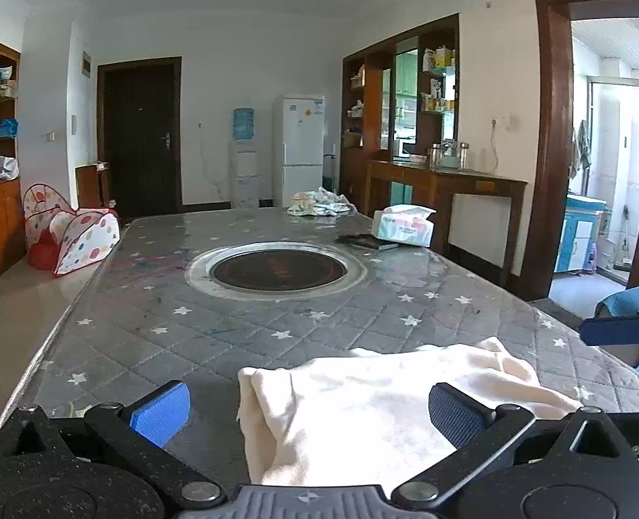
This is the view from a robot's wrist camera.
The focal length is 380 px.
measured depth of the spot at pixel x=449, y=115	10.0 feet
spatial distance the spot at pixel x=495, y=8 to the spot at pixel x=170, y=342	9.5 feet
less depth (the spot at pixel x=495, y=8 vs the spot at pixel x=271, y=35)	the spot at pixel x=495, y=8
